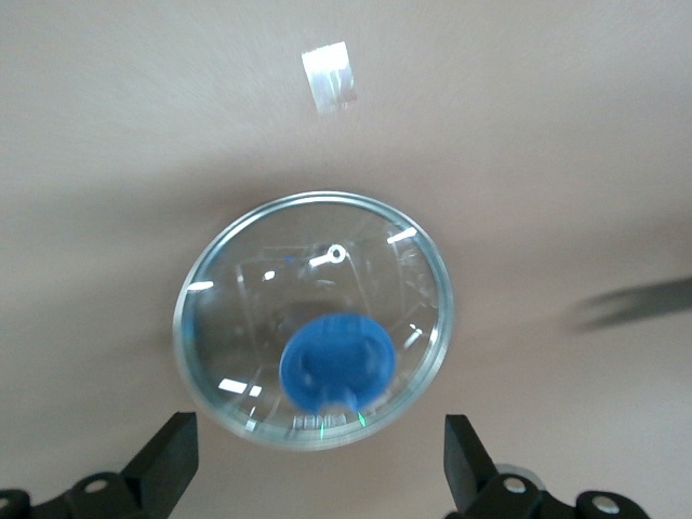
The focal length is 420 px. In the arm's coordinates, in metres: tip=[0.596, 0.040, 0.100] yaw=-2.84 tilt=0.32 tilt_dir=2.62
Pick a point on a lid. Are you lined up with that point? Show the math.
Lid: at (316, 308)
Spot straight below the gripper: (294, 312)
Gap right in the picture ~ 0.014 m
Gap up in the picture ~ 0.000 m
Picture right, in the arm's axes = (cos(yaw), sin(yaw)) = (cos(-2.84), sin(-2.84)) = (-0.955, -0.297)
Picture up, in the arm's axes = (-sin(yaw), cos(yaw)) = (0.297, -0.955)
Move = gap right * picture right + gap up * picture up = 0.014 * (-0.955, -0.297) + 0.000 * (0.297, -0.955) = (-0.013, -0.004) m
Target = tip + move = (0.596, 0.040) + (-0.013, -0.004) = (0.583, 0.036) m
Length of the move = sqrt((-0.013)**2 + (-0.004)**2) = 0.014 m
Lined up (within 0.02 m)? 0.014 < 0.02, so yes
